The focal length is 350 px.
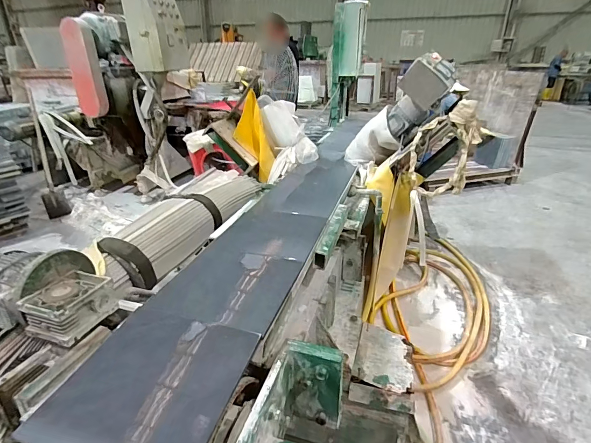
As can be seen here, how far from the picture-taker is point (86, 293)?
31.36 inches

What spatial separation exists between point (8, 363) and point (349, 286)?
1.121 m

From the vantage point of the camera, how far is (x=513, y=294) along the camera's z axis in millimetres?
2168

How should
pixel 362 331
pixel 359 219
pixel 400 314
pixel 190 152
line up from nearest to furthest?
pixel 362 331
pixel 359 219
pixel 400 314
pixel 190 152

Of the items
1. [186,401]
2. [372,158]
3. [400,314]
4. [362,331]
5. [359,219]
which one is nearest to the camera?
[186,401]

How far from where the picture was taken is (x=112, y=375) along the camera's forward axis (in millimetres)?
654

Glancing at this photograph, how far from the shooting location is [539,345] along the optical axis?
180.6cm

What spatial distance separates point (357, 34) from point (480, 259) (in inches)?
71.73

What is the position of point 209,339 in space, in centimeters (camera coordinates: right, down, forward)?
(-17.7, 24.4, 73.2)

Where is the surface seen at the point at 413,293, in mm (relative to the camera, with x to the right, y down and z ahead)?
(709, 434, 2126)

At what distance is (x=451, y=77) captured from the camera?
57.06 inches

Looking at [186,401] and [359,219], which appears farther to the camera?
[359,219]

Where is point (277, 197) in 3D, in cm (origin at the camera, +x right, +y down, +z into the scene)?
(-10.7, -14.3, 211.3)

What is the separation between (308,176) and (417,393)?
1.211m

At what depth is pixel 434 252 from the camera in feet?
8.501

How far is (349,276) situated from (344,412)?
0.517m

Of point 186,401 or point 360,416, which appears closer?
point 186,401

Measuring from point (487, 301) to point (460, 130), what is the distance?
1.147 metres

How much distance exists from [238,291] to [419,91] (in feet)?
3.628

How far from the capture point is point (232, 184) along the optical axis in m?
1.640

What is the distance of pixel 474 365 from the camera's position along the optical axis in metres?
1.668

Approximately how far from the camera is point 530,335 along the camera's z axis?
1.868m

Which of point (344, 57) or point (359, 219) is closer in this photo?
point (359, 219)
